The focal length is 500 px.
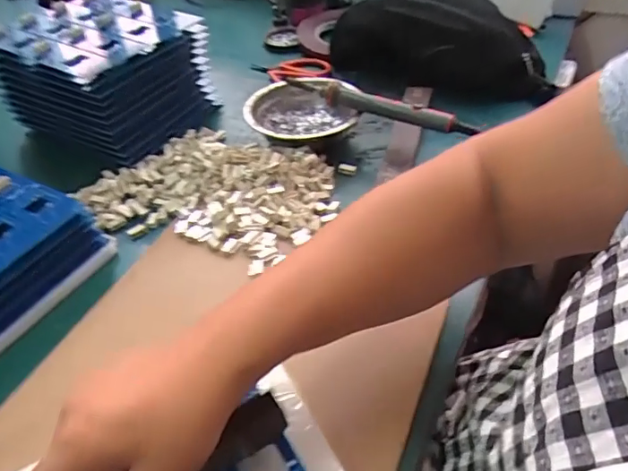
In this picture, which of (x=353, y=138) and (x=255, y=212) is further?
(x=353, y=138)

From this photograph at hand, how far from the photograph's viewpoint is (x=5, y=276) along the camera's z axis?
384mm

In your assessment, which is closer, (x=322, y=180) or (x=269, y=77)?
(x=322, y=180)

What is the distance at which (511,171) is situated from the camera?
0.955ft

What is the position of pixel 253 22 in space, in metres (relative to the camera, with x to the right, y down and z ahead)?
(-0.100, -0.349, 0.827)

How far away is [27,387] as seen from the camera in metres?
0.35

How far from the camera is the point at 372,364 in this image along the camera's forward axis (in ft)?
1.16

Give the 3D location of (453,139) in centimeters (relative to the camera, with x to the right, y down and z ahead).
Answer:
(15.0, -10.3, 54.0)

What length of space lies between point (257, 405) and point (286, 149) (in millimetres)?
292

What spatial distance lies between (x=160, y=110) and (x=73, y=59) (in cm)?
9.6

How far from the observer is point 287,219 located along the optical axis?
460 mm

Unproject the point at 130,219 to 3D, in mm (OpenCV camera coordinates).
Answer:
(-176, -15, 484)

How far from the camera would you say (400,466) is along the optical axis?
0.31m

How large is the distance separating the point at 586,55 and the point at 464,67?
0.27 m

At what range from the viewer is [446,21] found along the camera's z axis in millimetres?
553

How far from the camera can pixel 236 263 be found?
0.44 meters

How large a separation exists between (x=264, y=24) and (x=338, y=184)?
0.45m

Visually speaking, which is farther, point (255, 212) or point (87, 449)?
point (255, 212)

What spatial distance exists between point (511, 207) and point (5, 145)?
0.59 m

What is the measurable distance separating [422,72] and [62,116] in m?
0.41

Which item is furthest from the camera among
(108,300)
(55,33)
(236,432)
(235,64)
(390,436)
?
(235,64)

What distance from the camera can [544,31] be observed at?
0.67 metres

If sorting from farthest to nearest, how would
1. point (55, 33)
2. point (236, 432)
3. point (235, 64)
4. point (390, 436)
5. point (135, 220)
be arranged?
point (235, 64) > point (55, 33) > point (135, 220) > point (390, 436) > point (236, 432)
